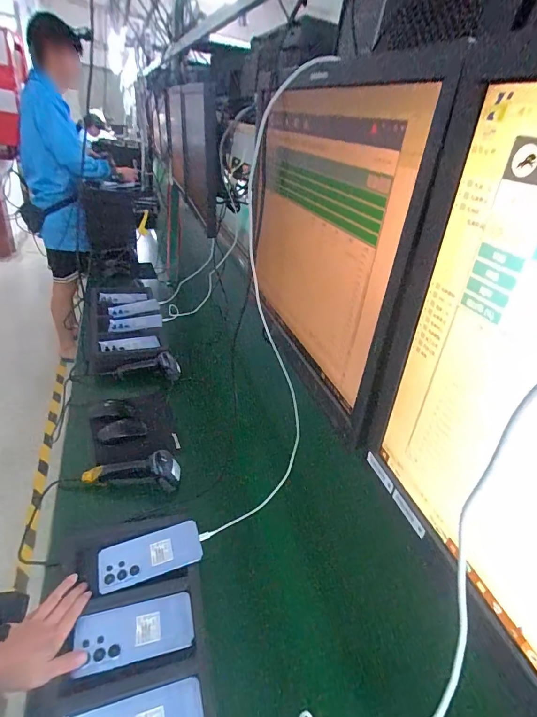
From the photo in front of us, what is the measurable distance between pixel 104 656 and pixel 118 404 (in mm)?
530

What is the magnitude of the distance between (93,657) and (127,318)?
935 millimetres

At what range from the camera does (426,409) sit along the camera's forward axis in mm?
269

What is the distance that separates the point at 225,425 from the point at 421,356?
0.707 m

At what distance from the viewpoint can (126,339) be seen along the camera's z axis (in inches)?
43.98

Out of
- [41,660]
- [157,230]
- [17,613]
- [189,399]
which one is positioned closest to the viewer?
[17,613]

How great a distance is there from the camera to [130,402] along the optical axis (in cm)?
95.3

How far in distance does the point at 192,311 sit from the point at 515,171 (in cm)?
98.8

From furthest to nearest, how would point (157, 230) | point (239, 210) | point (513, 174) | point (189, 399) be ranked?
point (157, 230), point (239, 210), point (189, 399), point (513, 174)

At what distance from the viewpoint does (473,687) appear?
405 millimetres

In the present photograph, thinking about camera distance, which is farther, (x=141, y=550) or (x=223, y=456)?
(x=223, y=456)

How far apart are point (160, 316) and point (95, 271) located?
761mm

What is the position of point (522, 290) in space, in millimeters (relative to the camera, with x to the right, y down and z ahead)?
(129, -35, 190)

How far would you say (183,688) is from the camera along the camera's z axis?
0.512 meters

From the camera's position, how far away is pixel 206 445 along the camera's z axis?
896 mm

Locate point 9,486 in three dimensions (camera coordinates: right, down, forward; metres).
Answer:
(-0.952, 0.468, 1.368)

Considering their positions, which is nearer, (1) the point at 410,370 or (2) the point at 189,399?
(1) the point at 410,370

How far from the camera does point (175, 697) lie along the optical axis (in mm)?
503

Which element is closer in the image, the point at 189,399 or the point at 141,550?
the point at 141,550

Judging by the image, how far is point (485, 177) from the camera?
0.200 metres

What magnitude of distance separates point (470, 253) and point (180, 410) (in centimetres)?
82.6

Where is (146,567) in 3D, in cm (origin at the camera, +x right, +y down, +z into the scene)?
(-20.6, 35.1, 62.7)

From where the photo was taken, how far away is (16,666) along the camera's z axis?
18.00 inches
